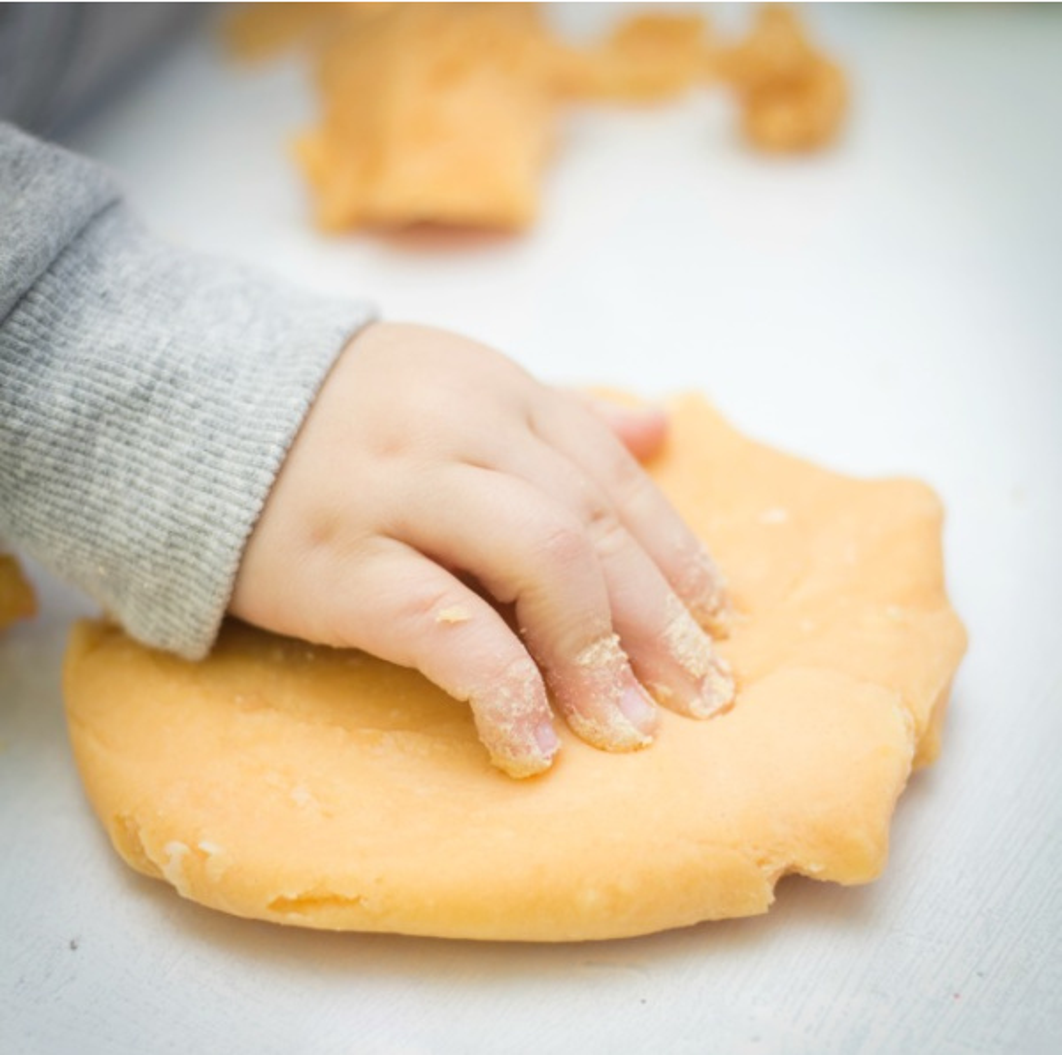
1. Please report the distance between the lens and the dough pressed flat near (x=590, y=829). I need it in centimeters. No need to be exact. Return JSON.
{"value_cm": 36}
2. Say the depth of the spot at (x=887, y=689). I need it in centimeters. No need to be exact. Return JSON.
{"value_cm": 37}
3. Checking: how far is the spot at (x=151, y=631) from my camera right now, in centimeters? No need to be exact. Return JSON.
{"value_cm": 39}
